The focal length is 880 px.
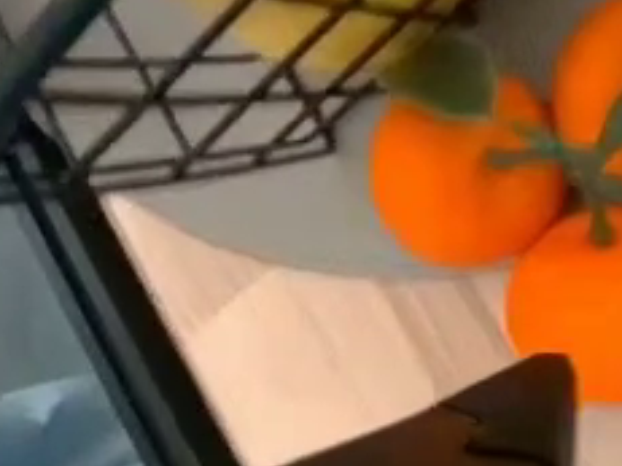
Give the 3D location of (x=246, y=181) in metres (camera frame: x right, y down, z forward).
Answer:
(-0.017, -0.014, 0.255)

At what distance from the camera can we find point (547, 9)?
0.651 feet

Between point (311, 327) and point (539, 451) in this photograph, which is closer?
point (539, 451)

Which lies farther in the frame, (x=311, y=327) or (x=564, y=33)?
(x=311, y=327)

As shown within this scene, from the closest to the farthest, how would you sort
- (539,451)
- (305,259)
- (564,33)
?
(539,451), (564,33), (305,259)

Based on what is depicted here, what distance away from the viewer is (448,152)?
175mm

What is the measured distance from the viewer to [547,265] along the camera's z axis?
6.65 inches

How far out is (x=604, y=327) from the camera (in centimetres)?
16.1

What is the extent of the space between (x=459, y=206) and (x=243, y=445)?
11.9 centimetres

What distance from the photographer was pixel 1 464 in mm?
874

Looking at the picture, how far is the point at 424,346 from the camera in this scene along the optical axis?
224mm

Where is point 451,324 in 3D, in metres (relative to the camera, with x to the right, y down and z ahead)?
(0.036, 0.023, 0.219)

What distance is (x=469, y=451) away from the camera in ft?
0.236

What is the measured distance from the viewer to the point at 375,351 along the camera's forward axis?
23.3cm

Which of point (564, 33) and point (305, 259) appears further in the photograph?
point (305, 259)

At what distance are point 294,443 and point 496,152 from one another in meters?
0.117

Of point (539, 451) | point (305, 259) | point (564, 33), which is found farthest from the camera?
point (305, 259)

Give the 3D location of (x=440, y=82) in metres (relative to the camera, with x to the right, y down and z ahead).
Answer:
(0.027, -0.031, 0.175)

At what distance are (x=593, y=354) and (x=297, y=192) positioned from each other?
0.351 feet

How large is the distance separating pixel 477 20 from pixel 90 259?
145 mm

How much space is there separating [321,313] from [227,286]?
0.034 meters

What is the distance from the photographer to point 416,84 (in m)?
0.179

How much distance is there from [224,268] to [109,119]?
0.059 m
